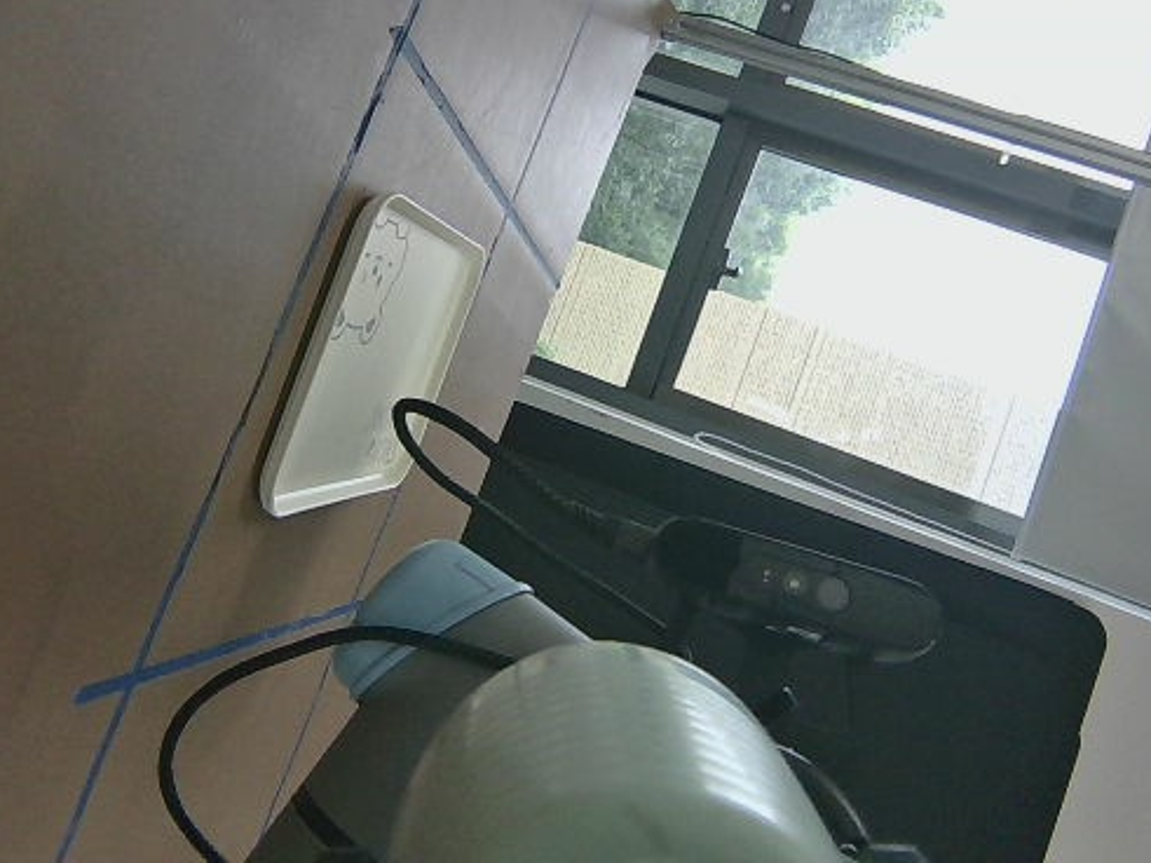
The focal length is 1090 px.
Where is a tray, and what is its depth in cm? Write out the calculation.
Pixel: (404, 287)
Edges: (320, 505), (430, 215)
Apparent size = √((430 - 320)² + (505 - 215)²) = 310 px
Actual size ≈ 22.3 cm
Distance from the camera = focal length × actual size / apparent size = 1090 × 22.3 / 310 = 78.4 cm
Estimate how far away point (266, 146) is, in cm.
53.6
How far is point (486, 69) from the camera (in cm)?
82.2
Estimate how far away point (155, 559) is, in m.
0.57
